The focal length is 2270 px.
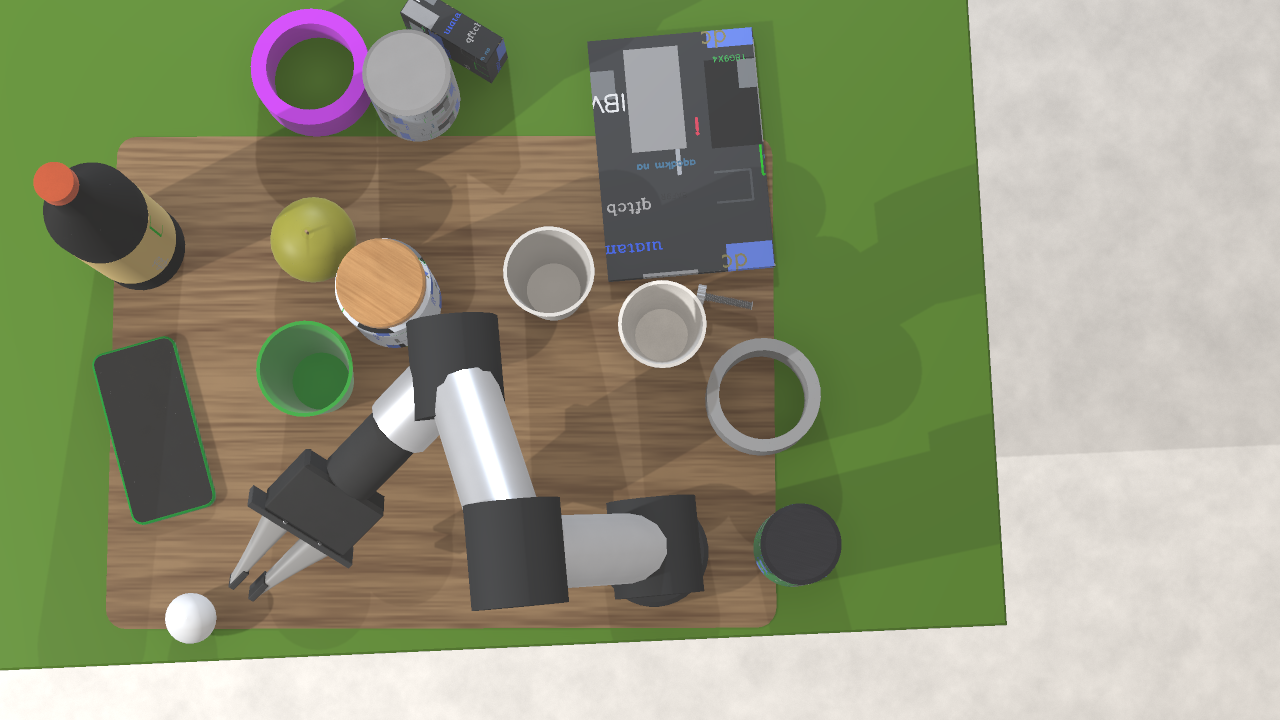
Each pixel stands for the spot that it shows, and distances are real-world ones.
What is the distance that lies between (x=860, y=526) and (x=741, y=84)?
0.400m

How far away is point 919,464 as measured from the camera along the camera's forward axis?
6.445ft

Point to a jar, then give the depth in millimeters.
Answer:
[385, 290], 1854 millimeters

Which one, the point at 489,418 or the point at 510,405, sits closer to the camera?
the point at 489,418

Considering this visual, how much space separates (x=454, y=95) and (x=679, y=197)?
0.703 ft

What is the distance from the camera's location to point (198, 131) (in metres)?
1.998

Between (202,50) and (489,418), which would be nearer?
(489,418)

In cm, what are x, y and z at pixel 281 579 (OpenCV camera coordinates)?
(-29.0, 17.8, 183.7)

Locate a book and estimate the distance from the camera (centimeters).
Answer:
(680, 154), 198.4 centimeters

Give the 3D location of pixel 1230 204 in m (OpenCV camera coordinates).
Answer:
(0.730, -0.192, 2.804)

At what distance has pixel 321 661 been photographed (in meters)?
2.741

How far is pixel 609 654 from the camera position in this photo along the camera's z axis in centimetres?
274.2

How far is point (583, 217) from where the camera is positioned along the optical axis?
78.28 inches

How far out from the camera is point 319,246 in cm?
191.9

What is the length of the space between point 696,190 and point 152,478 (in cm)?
53.3

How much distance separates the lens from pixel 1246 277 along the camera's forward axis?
2.794 meters

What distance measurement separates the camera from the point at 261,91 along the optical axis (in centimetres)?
195.2

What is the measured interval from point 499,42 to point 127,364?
0.426m
